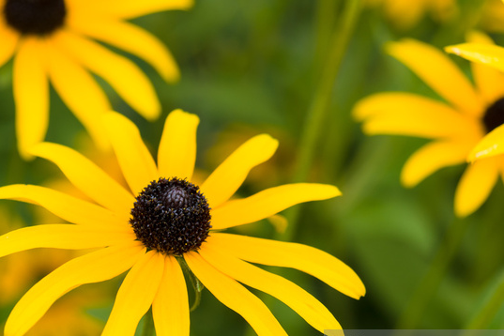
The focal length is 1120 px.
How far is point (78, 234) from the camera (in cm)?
20.8
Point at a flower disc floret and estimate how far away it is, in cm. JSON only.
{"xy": [171, 216], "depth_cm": 21.1}
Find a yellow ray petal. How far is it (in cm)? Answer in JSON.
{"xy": [51, 239], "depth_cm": 20.3}
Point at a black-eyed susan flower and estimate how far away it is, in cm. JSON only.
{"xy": [167, 239], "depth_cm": 21.2}
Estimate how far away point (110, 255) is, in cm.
20.9
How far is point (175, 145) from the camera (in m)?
0.227
